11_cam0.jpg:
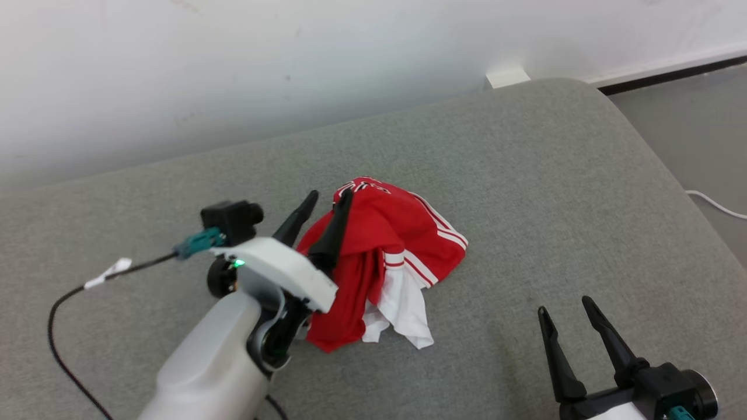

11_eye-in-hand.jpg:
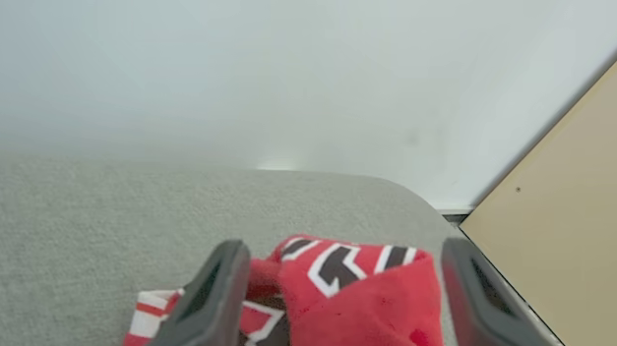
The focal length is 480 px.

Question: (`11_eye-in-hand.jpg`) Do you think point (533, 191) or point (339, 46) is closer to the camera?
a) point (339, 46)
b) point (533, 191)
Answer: a) point (339, 46)

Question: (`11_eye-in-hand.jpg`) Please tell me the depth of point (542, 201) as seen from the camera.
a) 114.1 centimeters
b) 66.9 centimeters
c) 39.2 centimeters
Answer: a) 114.1 centimeters

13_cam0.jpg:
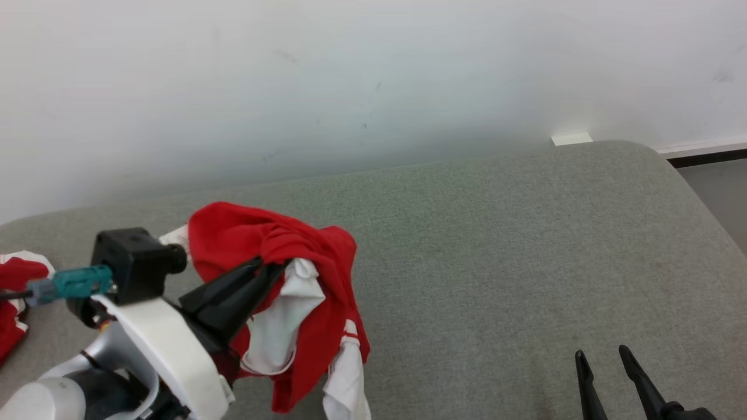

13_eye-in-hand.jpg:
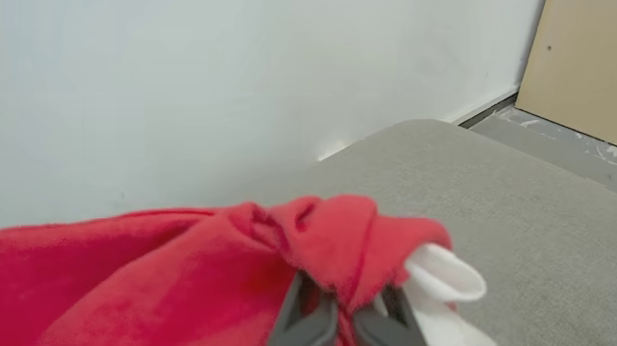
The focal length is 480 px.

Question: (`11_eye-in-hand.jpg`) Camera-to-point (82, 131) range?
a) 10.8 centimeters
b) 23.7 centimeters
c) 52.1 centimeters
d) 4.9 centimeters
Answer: c) 52.1 centimeters

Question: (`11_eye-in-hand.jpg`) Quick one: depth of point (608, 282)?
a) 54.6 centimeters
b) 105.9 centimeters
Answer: b) 105.9 centimeters

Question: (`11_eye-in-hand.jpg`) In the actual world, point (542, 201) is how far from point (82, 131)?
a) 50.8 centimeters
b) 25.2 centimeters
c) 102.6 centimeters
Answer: c) 102.6 centimeters

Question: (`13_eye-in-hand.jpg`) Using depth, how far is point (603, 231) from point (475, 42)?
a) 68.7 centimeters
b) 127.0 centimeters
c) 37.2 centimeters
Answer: a) 68.7 centimeters

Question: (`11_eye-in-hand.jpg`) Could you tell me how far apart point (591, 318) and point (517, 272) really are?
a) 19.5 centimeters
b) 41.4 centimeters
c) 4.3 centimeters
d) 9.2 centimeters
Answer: a) 19.5 centimeters

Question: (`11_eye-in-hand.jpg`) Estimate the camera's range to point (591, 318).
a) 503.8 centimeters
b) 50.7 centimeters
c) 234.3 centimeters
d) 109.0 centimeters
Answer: d) 109.0 centimeters

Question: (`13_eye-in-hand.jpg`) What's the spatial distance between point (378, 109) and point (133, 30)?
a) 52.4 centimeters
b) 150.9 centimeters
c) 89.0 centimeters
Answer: a) 52.4 centimeters

